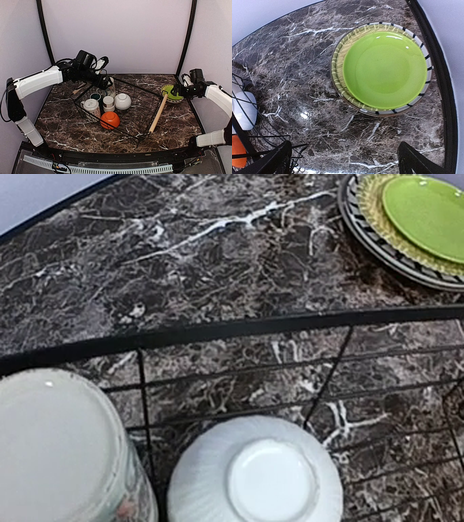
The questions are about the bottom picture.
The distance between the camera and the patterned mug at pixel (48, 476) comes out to 6.5 inches.
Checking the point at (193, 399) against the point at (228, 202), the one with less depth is the point at (193, 399).
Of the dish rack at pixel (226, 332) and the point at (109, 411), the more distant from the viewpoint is the dish rack at pixel (226, 332).
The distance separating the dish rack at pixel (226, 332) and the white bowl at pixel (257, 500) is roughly 3.7 inches.
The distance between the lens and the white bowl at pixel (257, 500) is 9.7 inches.
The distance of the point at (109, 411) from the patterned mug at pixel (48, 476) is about 1.4 inches.
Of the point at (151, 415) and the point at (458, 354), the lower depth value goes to the point at (151, 415).
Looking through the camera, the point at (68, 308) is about 16.1 inches away.
